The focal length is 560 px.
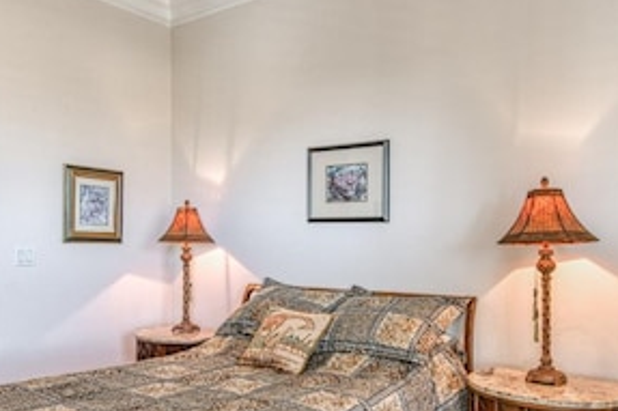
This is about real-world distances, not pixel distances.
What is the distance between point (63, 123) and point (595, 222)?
3150mm

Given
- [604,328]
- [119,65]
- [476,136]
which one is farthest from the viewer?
[119,65]

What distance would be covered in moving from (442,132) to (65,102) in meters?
2.38

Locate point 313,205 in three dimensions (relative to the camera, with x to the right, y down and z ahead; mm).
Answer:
(38, 18, 3489)

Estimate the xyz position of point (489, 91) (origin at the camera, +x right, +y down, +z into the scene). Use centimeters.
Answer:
(92, -56, 287)

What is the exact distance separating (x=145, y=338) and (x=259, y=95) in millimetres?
1721

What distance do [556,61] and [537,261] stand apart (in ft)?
3.11

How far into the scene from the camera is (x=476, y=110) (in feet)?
9.52

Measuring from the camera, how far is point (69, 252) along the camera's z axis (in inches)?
146

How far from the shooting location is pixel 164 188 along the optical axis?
4.25m

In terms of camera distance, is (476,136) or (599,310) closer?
(599,310)

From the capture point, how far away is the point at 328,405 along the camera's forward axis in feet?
6.44

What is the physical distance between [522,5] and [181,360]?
239cm

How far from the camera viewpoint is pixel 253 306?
10.1ft

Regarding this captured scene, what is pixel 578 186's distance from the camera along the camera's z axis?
2557 millimetres

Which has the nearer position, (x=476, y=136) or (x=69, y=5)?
(x=476, y=136)

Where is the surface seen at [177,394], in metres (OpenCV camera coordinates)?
(-0.48, 0.71, 2.05)

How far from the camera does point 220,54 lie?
405 cm

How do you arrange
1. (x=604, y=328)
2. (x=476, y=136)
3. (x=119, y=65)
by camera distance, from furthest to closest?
(x=119, y=65)
(x=476, y=136)
(x=604, y=328)

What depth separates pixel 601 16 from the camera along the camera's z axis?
101 inches

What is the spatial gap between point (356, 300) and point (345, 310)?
137 mm

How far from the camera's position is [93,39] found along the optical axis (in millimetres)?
3926

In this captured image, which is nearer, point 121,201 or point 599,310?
point 599,310
